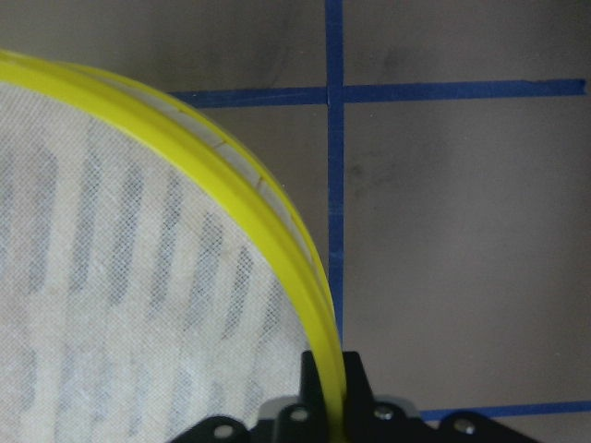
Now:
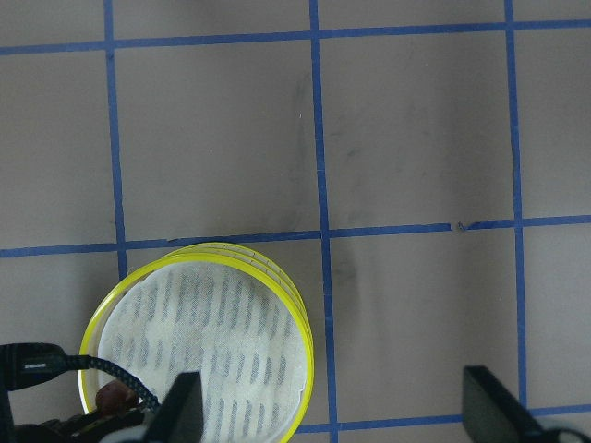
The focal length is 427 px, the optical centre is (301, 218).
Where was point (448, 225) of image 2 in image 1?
[581, 83]
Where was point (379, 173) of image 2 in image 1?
out of view
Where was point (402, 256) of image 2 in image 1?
[483, 142]
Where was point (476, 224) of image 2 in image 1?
out of view
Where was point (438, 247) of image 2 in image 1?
[554, 128]
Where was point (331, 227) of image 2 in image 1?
[348, 81]
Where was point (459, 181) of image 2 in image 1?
out of view
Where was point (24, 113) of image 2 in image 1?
out of view
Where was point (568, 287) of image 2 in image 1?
out of view
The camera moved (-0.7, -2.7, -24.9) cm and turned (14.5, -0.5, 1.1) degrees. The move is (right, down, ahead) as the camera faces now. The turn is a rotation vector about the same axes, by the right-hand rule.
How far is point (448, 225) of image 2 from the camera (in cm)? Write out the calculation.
In image 1: (581, 83)
Lens distortion: small
Without the rotation = (581, 83) rotated by (-14.5, 0.5, -1.1) degrees = (572, 190)
Disparity in x = 572 - 448 = 124 px
Pixels from centre = 572 - 301 = 271 px
Depth = (focal length × move right - pixels from centre × move ahead) / disparity = (427 × (-0.7) - 271 × (-24.9)) / 124 = (-298.9 - (-6747.9)) / 124 = 6449 / 124 = 52.0 cm
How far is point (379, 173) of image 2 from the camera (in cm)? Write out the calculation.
In image 1: out of view, so can't triangulate
Depth by eye ≈ 51.5 cm
